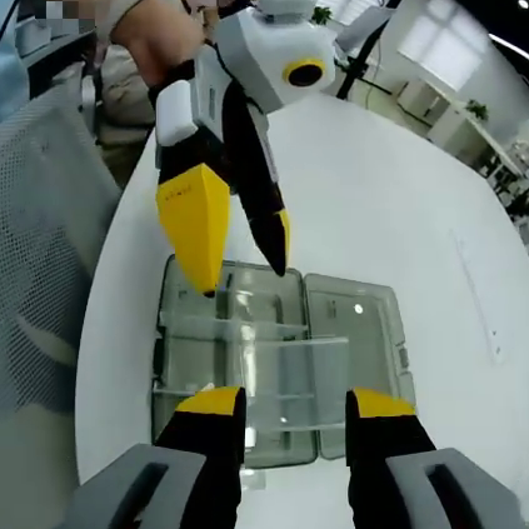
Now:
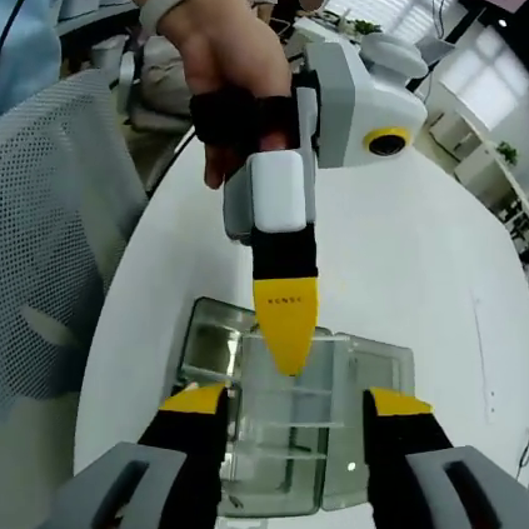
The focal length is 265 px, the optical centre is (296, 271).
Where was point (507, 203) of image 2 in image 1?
[486, 159]
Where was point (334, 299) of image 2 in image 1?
[306, 254]
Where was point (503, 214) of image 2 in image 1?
[484, 170]
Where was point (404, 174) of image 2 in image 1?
[365, 137]
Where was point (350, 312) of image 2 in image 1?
[324, 263]
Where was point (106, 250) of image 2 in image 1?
[89, 248]
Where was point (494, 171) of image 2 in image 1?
[468, 130]
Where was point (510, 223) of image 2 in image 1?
[492, 177]
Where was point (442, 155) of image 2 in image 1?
[412, 122]
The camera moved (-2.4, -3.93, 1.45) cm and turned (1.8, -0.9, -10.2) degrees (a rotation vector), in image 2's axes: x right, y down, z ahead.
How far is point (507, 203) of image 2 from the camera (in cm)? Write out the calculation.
Same point in image 1: (486, 159)
Lens distortion: too large to triangulate
Depth ~ 300.6 cm
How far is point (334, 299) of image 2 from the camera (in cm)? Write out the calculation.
Same point in image 1: (306, 254)
Lens distortion: small
Without the rotation = (306, 254) rotated by (-1.8, 0.9, 10.2) degrees = (312, 265)
Parallax in y = 265 - 299 = -34 px
Pixels from centre = 265 - 271 = -6 px
Depth = (focal length * move down - pixels from centre * move ahead) / parallax = (265 * (-3.93) - (-6) * 1.45) / (-34) = (-1041.45 - (-8.7)) / (-34) = -1032.75 / (-34) = 30.4 cm
